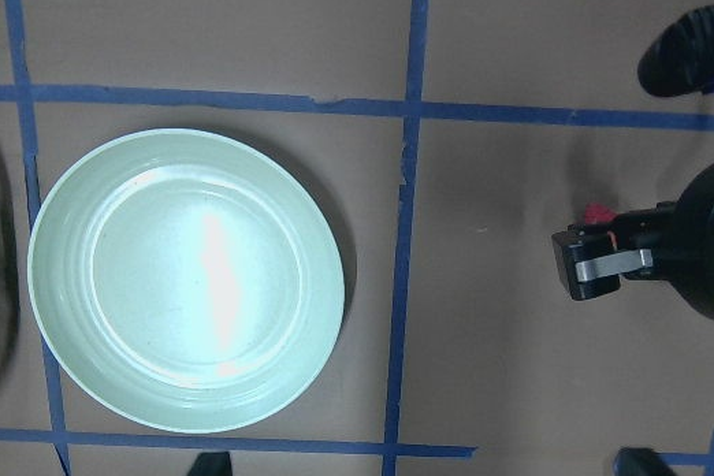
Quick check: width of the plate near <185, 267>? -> 197 millimetres
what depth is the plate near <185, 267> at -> 419 millimetres
